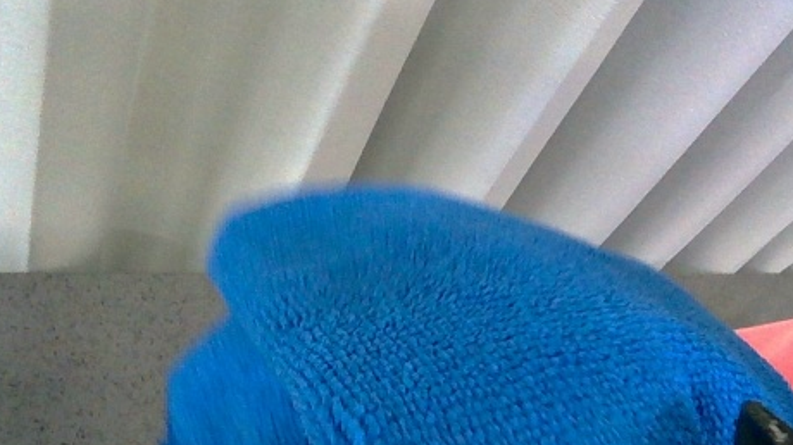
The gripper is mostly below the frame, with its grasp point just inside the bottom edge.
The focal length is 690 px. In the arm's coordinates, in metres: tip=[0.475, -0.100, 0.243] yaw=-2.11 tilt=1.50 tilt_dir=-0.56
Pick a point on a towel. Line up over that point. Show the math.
Towel: pixel (516, 392)
Spot straight below the gripper: (558, 428)
Gap right in the picture ≈ -0.010 m
Gap up in the picture ≈ -0.004 m
Picture right, in the arm's axes = (cos(yaw), sin(yaw)) = (cos(-2.11), sin(-2.11)) = (-0.513, -0.858)
Picture up, in the arm's axes = (-sin(yaw), cos(yaw)) = (0.858, -0.513)
Move = gap right × picture right + gap up × picture up = -0.010 × (-0.513, -0.858) + (-0.004) × (0.858, -0.513) = (0.002, 0.011) m
Target = tip + move = (0.475, -0.100) + (0.002, 0.011) = (0.477, -0.089) m
Distance to move = √(0.002² + 0.011²) = 0.011 m
Lined up to begin with (within 0.02 m)? 0.011 < 0.02, so yes
